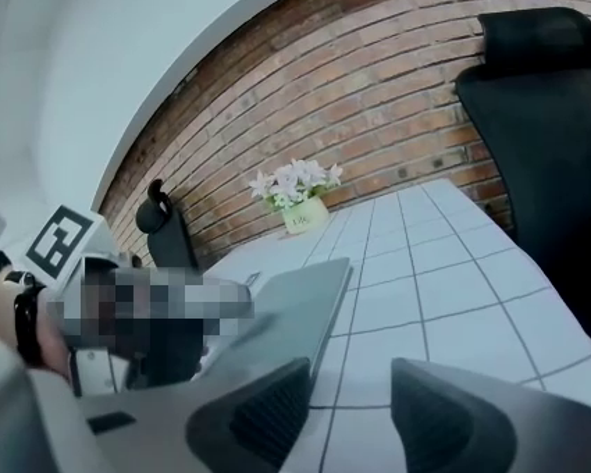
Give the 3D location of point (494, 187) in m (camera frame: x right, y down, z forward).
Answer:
(0.582, -0.167, 0.445)

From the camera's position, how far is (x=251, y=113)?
0.69 meters

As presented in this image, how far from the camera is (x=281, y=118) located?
65.3 cm

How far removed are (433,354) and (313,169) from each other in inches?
19.61

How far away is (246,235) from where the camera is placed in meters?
0.92

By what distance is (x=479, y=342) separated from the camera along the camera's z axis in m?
0.10

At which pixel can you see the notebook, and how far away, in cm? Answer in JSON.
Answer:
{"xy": [292, 306], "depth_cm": 25.8}

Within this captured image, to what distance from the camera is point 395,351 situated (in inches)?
5.16

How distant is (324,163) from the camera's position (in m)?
0.66

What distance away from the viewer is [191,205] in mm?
983

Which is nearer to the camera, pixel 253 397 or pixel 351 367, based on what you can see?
pixel 253 397

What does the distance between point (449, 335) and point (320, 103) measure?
0.67 meters

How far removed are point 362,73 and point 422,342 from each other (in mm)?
671

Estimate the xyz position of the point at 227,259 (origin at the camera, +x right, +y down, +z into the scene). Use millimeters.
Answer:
(-245, 79, 756)

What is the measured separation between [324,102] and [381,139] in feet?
0.68

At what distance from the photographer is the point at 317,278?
0.29 m

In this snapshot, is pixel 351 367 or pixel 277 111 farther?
pixel 277 111

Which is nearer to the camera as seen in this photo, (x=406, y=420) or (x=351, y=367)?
(x=406, y=420)
